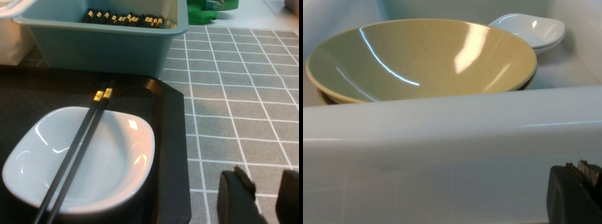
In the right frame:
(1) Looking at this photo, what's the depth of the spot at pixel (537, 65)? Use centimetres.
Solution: I'd say 26.1 cm.
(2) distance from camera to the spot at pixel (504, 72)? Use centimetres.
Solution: Its depth is about 31.8 cm.
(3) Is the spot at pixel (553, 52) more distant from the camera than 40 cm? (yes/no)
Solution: Yes
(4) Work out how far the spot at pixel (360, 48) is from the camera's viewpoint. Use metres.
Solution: Approximately 0.326 m.
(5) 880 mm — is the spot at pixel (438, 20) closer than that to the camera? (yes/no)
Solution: Yes
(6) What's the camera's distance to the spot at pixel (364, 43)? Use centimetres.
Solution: I'd estimate 33.4 cm.
